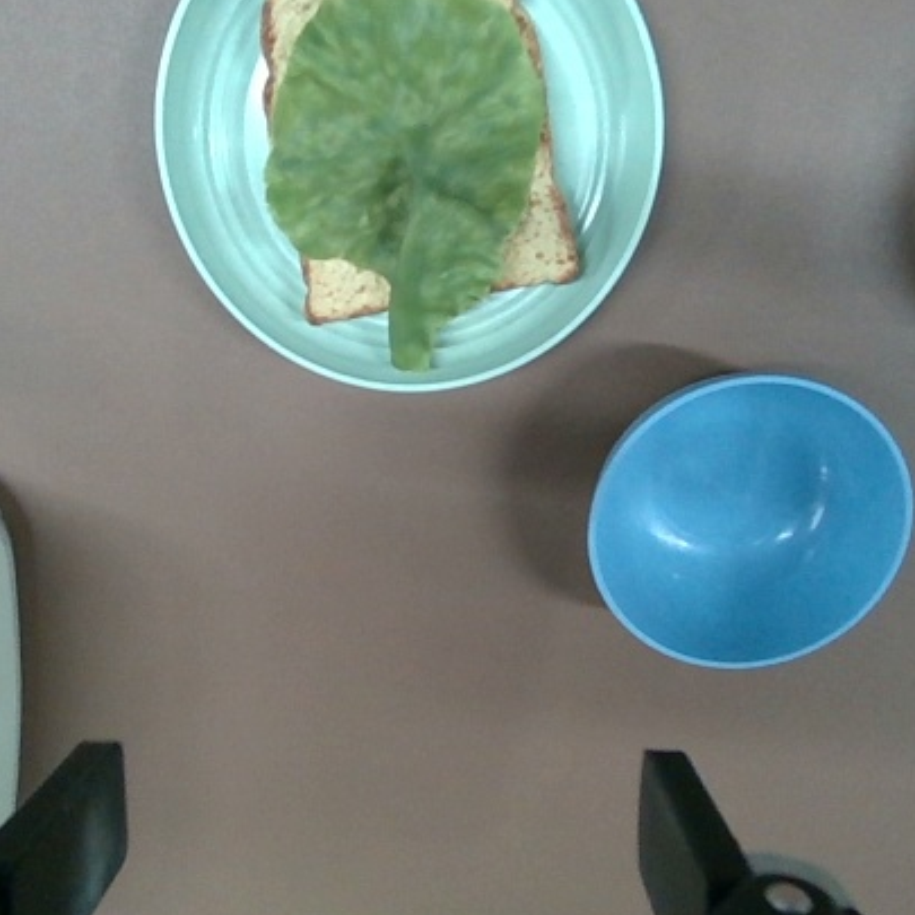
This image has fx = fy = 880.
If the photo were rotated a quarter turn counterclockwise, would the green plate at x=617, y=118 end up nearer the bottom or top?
Top
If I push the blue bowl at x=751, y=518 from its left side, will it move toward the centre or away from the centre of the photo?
Away from the centre
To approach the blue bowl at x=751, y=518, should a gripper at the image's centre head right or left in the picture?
Right
